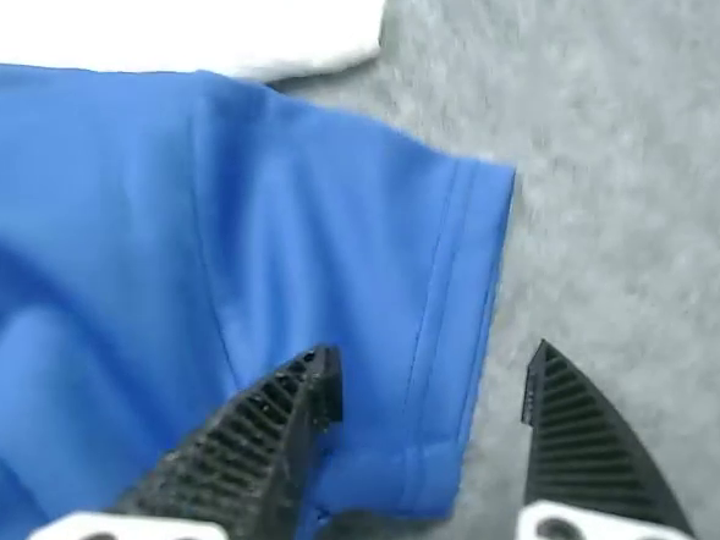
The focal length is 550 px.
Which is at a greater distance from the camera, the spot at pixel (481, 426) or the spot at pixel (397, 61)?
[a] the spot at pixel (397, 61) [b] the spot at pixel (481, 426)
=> a
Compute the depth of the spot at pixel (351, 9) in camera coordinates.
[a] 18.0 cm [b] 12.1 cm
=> a
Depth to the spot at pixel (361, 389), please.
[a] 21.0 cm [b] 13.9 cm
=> b
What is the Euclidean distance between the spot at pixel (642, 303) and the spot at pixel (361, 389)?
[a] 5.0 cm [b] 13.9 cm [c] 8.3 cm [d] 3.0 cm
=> c
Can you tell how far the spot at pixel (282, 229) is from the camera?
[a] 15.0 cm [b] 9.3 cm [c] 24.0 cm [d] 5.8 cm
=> a
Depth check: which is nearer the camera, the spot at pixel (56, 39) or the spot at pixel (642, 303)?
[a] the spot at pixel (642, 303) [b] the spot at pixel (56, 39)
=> a
